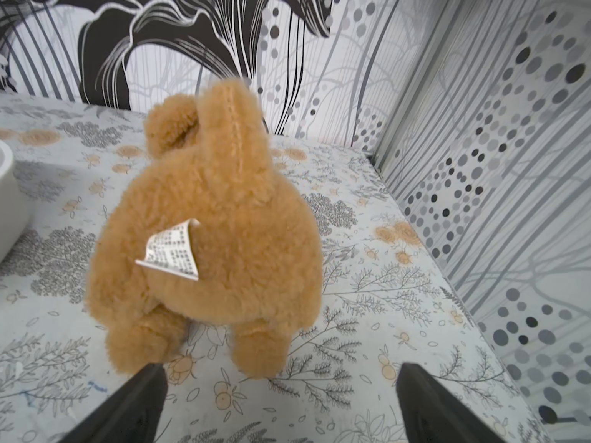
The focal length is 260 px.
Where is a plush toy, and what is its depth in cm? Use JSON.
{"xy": [211, 239], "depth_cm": 11.7}
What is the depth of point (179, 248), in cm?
11.6
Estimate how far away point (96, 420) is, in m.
0.066
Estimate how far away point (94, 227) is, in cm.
25.9
